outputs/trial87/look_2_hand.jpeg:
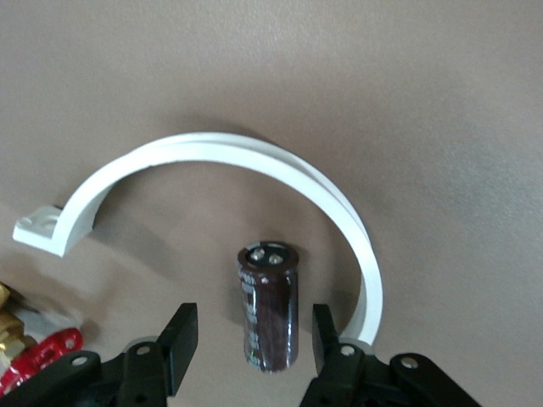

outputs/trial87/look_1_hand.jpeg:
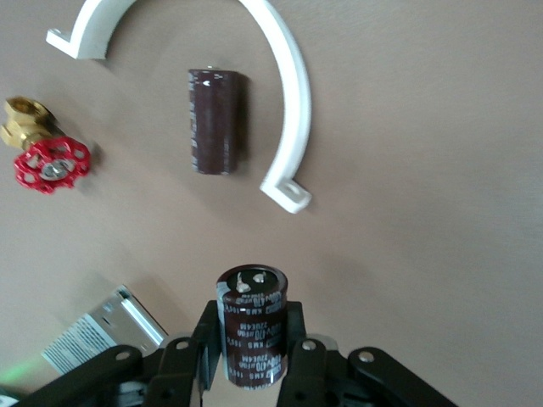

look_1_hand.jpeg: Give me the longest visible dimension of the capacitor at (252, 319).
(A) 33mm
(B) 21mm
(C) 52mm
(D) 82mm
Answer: (C) 52mm
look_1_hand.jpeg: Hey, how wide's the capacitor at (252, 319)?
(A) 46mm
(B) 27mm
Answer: (B) 27mm
